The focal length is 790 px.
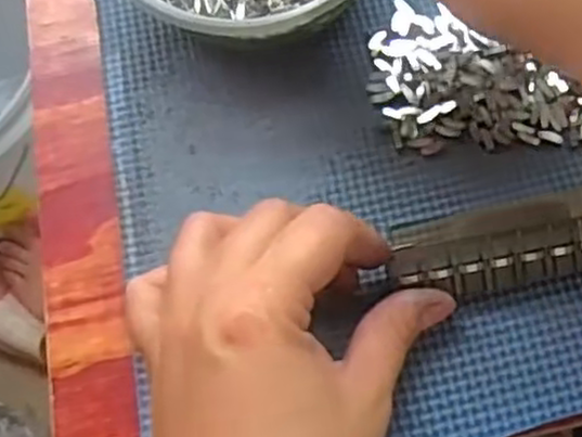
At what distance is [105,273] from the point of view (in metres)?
0.33

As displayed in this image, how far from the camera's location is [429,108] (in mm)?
317

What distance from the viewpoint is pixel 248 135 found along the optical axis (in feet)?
1.08

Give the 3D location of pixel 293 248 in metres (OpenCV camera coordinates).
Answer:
(0.001, 0.009, 0.242)

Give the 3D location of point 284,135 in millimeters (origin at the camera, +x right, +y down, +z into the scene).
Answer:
(-2, -35, 326)

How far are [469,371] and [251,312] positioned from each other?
0.10m

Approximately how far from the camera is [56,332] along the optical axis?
1.039 feet

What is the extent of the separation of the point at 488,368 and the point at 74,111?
0.20m

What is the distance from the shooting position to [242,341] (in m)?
0.23

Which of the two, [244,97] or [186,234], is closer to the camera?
[186,234]

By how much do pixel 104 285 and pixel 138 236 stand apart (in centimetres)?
2.5

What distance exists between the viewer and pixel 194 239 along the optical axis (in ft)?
0.91

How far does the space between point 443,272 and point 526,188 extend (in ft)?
0.18

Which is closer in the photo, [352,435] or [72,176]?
[352,435]

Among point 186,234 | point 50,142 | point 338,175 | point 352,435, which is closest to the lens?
point 352,435

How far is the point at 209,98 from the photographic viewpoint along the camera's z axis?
0.34m

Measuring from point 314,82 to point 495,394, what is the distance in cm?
14.6

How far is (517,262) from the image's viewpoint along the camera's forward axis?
0.928ft

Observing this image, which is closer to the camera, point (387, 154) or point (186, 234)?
point (186, 234)

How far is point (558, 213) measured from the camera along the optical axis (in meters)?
0.30

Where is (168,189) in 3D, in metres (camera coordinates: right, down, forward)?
(-0.049, -0.012, 0.323)

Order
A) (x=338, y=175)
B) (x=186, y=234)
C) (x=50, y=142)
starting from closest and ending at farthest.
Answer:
(x=186, y=234), (x=338, y=175), (x=50, y=142)

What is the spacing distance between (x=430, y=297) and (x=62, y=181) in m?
0.16
